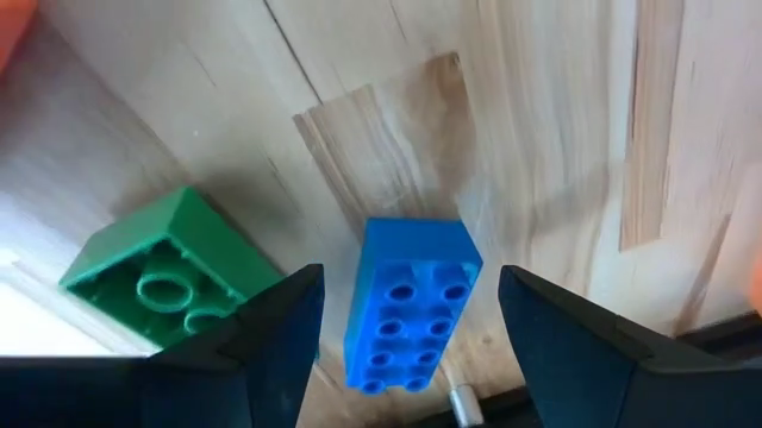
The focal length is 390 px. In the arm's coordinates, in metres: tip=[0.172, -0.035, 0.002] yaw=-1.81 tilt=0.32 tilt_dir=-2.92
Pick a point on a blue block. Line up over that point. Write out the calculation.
Blue block: pixel (407, 302)
Going straight down, the gripper lands at: (419, 284)
Error right in the image ≈ -0.003 m
Error up in the image ≈ -0.006 m
Image right, in the arm's axes = (cos(yaw), sin(yaw)) = (cos(-1.81), sin(-1.81)) = (-0.237, -0.972)
Image up, in the arm's axes = (-sin(yaw), cos(yaw)) = (0.972, -0.237)
Move = error right × image right + error up × image up = -0.003 × (-0.237, -0.972) + (-0.006) × (0.972, -0.237) = (-0.005, 0.004) m
New position = tip + move = (0.172, -0.035) + (-0.005, 0.004) = (0.167, -0.031) m
Length of the move = √((-0.005)² + 0.004²) = 0.006 m
Lined up before the move (within 0.02 m)? 0.006 < 0.02, so yes
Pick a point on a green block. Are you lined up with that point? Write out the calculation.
Green block: pixel (161, 279)
Going straight down, the gripper lands at: (419, 284)
Error right in the image ≈ -0.067 m
Error up in the image ≈ 0.010 m
Image right, in the arm's axes = (cos(yaw), sin(yaw)) = (cos(-1.81), sin(-1.81)) = (-0.237, -0.972)
Image up, in the arm's axes = (-sin(yaw), cos(yaw)) = (0.972, -0.237)
Move = error right × image right + error up × image up = -0.067 × (-0.237, -0.972) + 0.010 × (0.972, -0.237) = (0.026, 0.063) m
New position = tip + move = (0.172, -0.035) + (0.026, 0.063) = (0.198, 0.028) m
Length of the move = √(0.026² + 0.063²) = 0.068 m
Lined up (within 0.02 m)? 0.068 ≥ 0.02, so no
